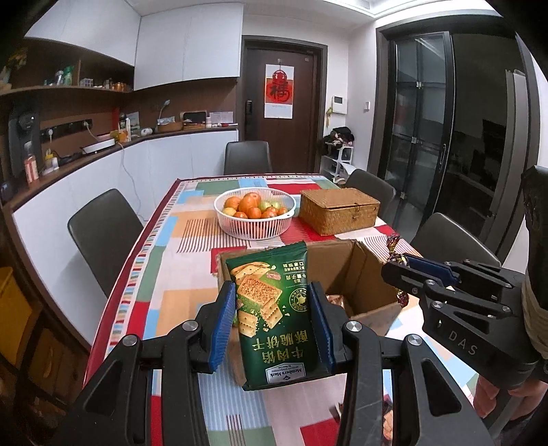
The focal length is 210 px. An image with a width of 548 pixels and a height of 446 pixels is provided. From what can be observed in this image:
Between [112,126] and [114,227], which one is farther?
[112,126]

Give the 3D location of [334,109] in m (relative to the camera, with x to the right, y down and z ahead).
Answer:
(0.722, -1.426, 2.055)

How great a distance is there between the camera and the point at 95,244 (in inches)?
22.77

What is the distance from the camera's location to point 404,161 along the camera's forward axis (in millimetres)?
1505

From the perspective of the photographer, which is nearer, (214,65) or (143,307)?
(143,307)

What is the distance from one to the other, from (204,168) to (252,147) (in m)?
0.530

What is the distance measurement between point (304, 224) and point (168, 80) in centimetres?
181.5

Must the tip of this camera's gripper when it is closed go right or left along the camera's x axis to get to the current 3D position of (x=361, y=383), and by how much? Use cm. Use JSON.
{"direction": "right", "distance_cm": 2.8}

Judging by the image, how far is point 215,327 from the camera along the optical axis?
8.0 cm

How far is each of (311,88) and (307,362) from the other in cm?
270.2

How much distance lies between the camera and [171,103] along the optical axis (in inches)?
66.59

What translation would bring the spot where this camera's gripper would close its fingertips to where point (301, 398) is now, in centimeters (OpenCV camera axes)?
(4.5, 21.0, 11.0)

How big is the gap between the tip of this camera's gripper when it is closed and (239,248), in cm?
44.6

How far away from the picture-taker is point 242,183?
1.065 meters

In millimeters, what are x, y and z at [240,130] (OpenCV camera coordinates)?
(-323, -1082, 2021)

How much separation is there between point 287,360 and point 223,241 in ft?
1.703

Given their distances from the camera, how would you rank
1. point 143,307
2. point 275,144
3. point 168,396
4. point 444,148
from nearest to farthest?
point 168,396 < point 143,307 < point 444,148 < point 275,144

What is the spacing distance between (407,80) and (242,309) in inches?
82.56

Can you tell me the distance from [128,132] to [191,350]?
1908 mm

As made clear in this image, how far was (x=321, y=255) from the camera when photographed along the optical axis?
33.5cm

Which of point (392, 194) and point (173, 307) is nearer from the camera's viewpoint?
point (173, 307)

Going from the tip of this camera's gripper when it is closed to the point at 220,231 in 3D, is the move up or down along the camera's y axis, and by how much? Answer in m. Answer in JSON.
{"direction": "up", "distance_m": 0.042}

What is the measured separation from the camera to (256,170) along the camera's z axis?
1681 millimetres

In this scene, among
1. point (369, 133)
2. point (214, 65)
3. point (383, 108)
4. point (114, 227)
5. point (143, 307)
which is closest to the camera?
point (143, 307)

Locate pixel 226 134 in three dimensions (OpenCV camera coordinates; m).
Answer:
(-0.415, -0.911, 1.761)

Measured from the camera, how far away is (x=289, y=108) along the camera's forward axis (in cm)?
216.1

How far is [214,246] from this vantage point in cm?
56.9
